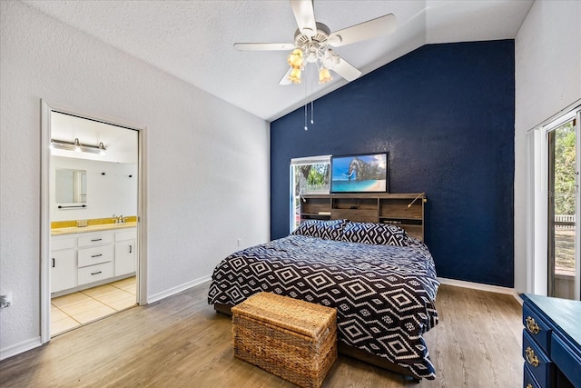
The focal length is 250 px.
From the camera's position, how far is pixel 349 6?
2590mm

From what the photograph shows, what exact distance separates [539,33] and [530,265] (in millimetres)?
2461

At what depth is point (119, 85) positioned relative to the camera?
8.80 ft

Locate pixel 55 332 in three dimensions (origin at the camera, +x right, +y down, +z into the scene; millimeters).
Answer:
(-2156, 1268, 2320)

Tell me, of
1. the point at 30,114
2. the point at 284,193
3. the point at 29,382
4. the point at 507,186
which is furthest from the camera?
the point at 284,193

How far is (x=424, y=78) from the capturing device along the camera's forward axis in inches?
146

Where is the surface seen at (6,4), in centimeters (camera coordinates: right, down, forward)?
(-217, -145, 193)

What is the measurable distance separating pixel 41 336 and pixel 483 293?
15.5 ft

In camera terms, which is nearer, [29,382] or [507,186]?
[29,382]

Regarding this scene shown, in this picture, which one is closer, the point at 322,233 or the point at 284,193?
the point at 322,233

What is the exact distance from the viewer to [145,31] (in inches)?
96.7

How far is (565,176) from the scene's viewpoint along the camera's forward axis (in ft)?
7.86

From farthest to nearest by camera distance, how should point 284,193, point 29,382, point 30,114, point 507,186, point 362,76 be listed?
point 284,193
point 362,76
point 507,186
point 30,114
point 29,382

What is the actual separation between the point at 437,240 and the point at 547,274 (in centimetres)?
115

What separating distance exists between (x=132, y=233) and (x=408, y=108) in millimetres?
4632

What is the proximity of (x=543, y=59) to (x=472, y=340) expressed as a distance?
277 cm

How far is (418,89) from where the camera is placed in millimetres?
3764

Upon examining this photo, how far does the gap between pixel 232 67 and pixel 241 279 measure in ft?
8.38

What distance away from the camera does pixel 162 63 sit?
9.67 ft

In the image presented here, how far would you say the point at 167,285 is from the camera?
3189 mm

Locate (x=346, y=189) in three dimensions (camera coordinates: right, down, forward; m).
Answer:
(0.94, -0.08, 4.23)

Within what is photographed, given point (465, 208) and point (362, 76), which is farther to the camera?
point (362, 76)

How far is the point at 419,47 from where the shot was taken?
3730 mm
